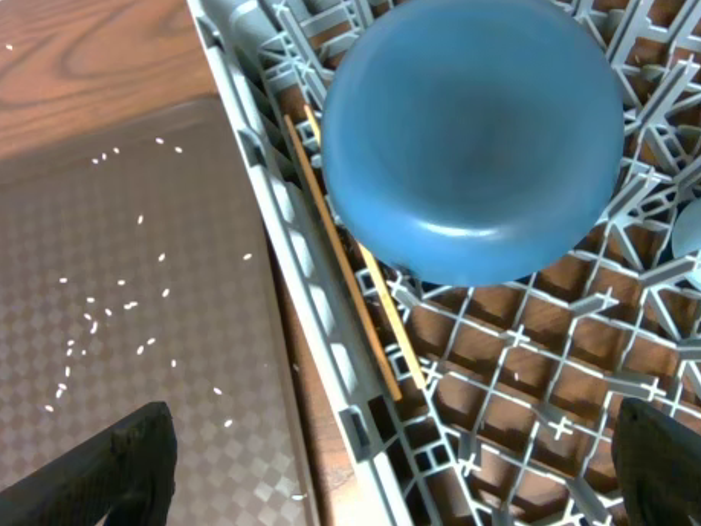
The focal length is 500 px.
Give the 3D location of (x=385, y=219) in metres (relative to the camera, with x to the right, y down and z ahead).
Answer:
(0.021, -0.025, 0.288)

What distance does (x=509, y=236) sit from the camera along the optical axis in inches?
10.58

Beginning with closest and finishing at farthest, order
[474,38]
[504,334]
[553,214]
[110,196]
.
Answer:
[553,214] < [474,38] < [504,334] < [110,196]

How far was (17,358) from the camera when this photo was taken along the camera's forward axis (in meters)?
0.454

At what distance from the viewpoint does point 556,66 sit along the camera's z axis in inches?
10.78

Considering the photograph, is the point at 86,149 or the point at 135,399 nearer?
the point at 135,399

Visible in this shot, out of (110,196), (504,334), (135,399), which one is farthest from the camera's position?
(110,196)

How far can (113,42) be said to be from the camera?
495 mm

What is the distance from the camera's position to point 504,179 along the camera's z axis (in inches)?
10.60

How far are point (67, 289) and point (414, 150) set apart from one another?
340 millimetres

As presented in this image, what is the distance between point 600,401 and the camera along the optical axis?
12.99 inches

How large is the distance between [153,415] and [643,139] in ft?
1.242

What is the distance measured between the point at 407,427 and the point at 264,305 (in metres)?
0.147

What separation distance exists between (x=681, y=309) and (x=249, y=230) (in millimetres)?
333

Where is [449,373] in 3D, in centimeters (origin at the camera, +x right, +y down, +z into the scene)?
(7.2, 8.0, 35.2)

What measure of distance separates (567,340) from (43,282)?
17.37 inches

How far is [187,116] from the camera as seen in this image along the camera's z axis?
45.5 cm

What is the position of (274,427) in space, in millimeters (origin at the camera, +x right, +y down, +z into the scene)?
(-58, 126, 388)

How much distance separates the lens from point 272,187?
0.325 metres

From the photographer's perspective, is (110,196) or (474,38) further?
(110,196)

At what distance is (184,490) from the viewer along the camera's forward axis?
397mm

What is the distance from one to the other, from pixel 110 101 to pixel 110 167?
0.068 m
